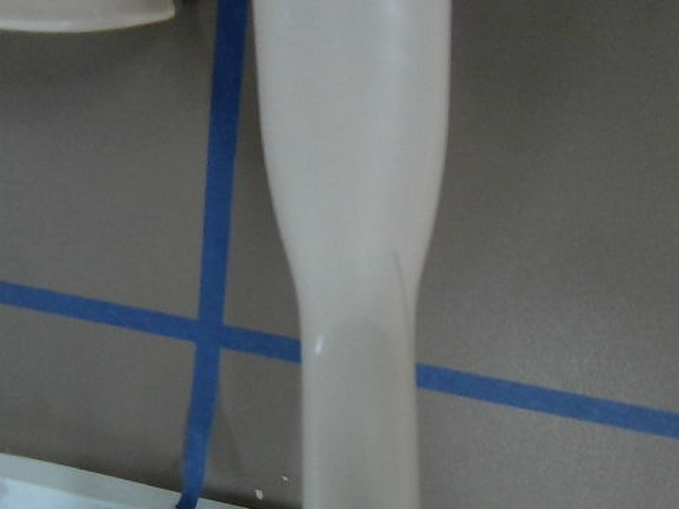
(1) distance from the point at x=504, y=212 to the point at x=241, y=66?
Options: 99 mm | 64 mm
Solution: 99 mm
(2) Under 450 mm from the camera, the point at x=504, y=212?
Options: Yes | No
Solution: Yes
(3) Seen from the camera, which is farther off, the point at x=92, y=17 or the point at x=43, y=225?
Options: the point at x=43, y=225 | the point at x=92, y=17
Solution: the point at x=43, y=225
(4) Estimate how far from the lens the point at x=227, y=354 is.
Options: 158 mm | 255 mm
Solution: 255 mm
(5) Is the point at x=76, y=5 at a shallower depth than the point at x=9, y=228?
Options: No | Yes
Solution: Yes
